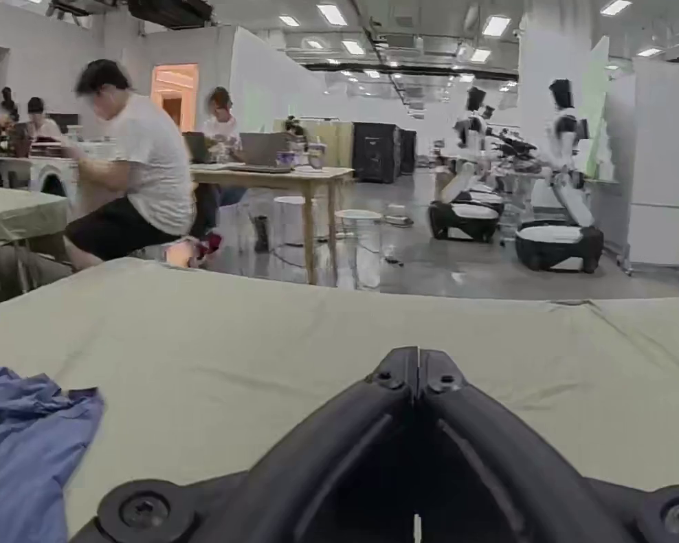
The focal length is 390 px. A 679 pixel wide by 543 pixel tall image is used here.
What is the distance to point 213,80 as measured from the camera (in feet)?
21.13

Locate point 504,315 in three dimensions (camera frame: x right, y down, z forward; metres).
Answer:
(0.436, 0.132, 0.998)

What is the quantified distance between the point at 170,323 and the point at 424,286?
1.94 m

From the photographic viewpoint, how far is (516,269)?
9.330 feet

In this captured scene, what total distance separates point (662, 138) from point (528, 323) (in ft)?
8.63

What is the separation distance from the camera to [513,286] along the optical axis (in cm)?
250.1

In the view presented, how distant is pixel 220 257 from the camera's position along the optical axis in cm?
310.6

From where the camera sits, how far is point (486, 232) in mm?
3599

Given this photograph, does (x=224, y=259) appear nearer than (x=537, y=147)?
No

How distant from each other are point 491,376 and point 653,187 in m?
2.83

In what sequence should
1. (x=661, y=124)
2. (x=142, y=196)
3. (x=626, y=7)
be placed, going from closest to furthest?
(x=142, y=196) → (x=661, y=124) → (x=626, y=7)

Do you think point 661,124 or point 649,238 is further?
point 649,238

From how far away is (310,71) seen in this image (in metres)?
8.28

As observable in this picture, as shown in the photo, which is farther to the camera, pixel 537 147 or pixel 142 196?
pixel 537 147

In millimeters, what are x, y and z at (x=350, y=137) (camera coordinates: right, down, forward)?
(184, -2693, 7639)

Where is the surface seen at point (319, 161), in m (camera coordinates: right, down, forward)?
(-0.132, -0.670, 2.354)

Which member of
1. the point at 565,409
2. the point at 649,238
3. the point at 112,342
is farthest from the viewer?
the point at 649,238

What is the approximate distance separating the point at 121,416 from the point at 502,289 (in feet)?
7.84

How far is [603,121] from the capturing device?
294.3cm

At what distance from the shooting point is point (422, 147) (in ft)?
24.98

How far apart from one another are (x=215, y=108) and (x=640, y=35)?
8371 mm

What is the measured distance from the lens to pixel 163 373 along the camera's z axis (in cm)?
71.8

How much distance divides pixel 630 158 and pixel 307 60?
289.91 inches
